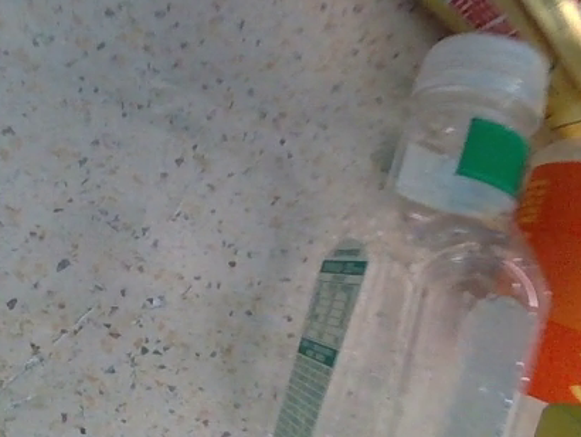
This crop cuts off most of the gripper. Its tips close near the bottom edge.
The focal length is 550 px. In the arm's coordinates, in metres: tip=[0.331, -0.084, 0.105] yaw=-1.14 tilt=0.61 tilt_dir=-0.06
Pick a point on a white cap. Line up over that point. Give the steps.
White cap: pixel (482, 63)
Going straight down, the gripper lands at: (174, 346)
Gap right in the image ≈ 0.085 m
Gap up in the image ≈ 0.087 m
Image right, in the arm's axes = (cos(yaw), sin(yaw)) = (cos(-1.14), sin(-1.14)) = (0.418, -0.909)
Image up, in the arm's axes = (-sin(yaw), cos(yaw)) = (0.909, 0.418)
Move = gap right · image right + gap up · image up = 0.085 · (0.418, -0.909) + 0.087 · (0.909, 0.418) = (0.115, -0.041) m
Target = tip + move = (0.331, -0.084) + (0.115, -0.041) = (0.446, -0.125) m
Length of the move = √(0.115² + (-0.041)²) = 0.122 m
Lined up before the move (within 0.02 m)? 0.122 ≥ 0.02, so no
